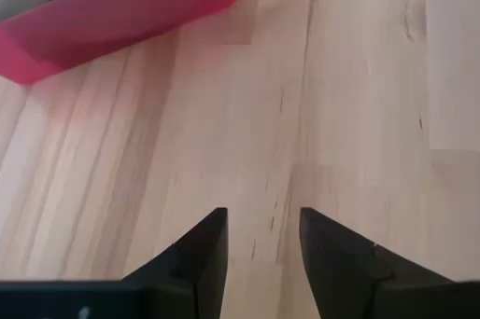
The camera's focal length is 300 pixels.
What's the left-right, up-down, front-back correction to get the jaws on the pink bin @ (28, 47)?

Left: 18.8 centimeters, up: 6.8 centimeters and forward: 17.6 centimeters

